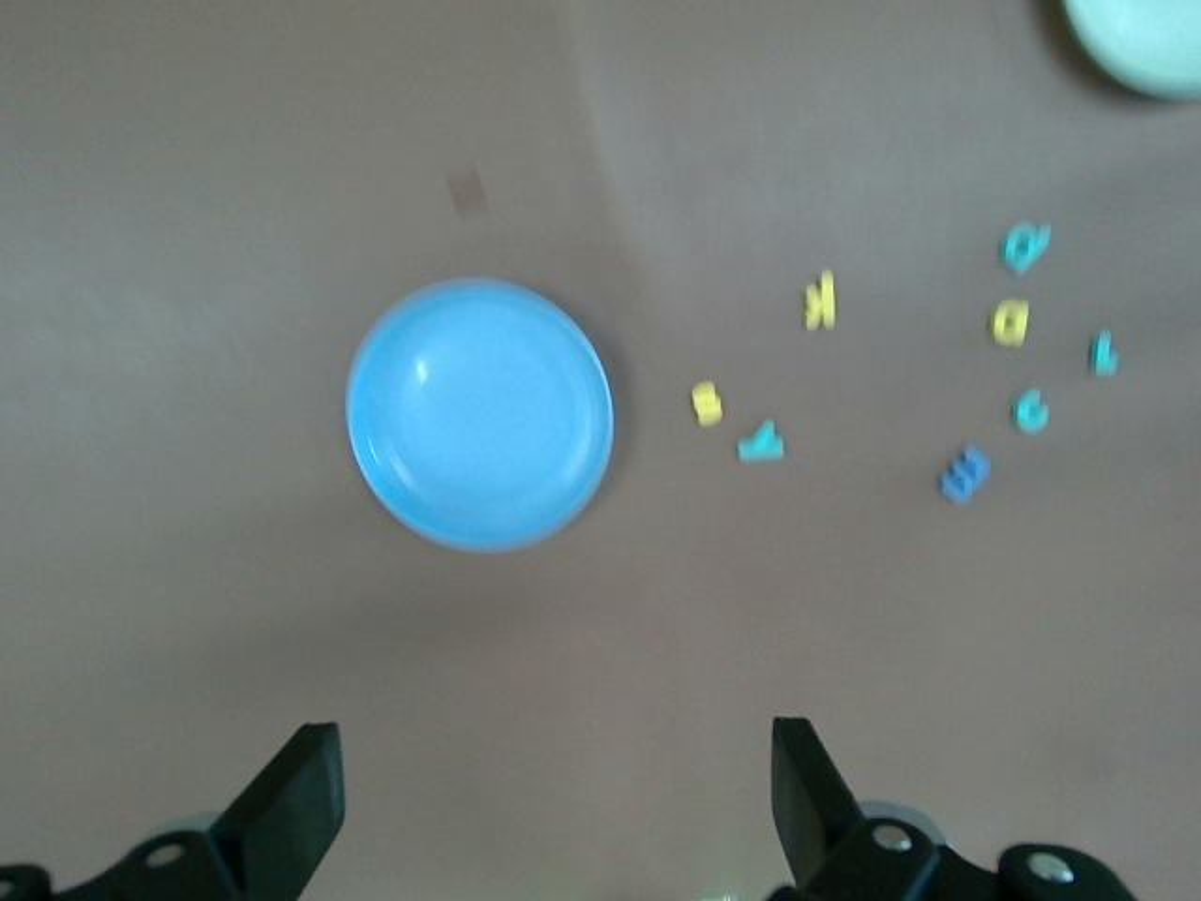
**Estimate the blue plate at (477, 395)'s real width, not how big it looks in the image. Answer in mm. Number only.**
197

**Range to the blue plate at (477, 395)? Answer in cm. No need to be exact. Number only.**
56

